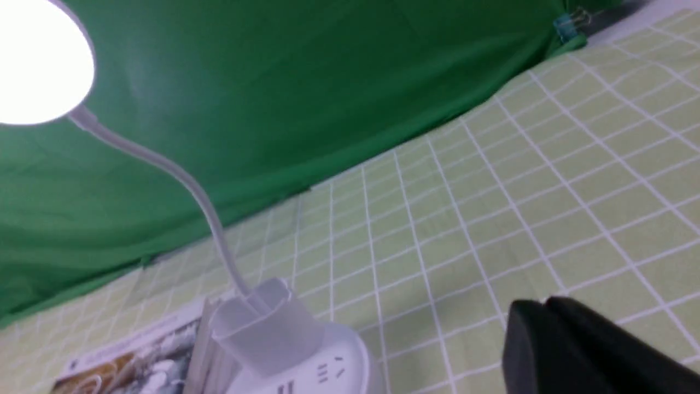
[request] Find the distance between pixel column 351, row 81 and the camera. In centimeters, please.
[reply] Around 64.0 centimeters.
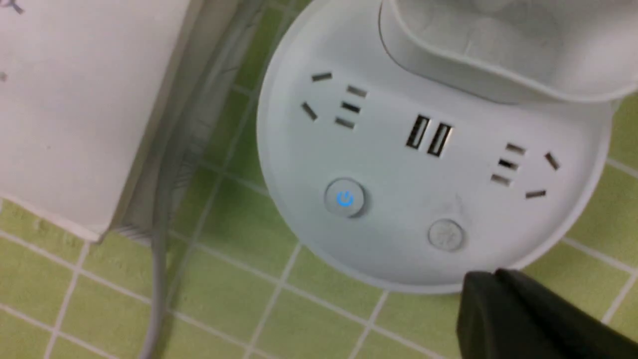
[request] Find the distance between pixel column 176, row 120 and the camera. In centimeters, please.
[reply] Around 19.0 centimeters.
